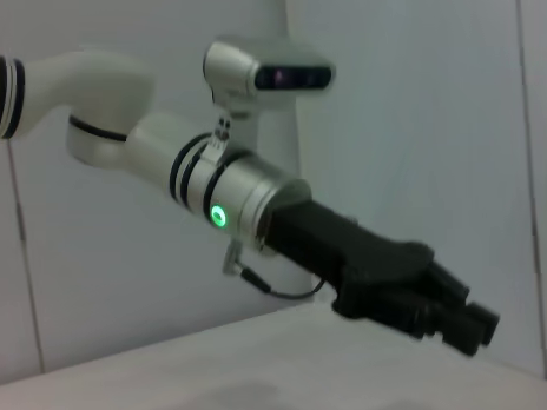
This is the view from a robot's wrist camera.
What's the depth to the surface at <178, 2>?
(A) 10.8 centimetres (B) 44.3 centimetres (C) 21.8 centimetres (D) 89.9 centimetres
D
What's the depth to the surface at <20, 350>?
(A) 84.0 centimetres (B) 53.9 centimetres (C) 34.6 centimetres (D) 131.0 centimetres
A
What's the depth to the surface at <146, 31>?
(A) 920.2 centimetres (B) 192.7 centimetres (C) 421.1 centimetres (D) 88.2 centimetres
D
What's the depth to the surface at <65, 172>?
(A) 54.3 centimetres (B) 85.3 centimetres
B
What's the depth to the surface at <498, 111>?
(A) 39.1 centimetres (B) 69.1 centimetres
B
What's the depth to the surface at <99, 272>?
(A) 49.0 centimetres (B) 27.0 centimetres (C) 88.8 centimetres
C
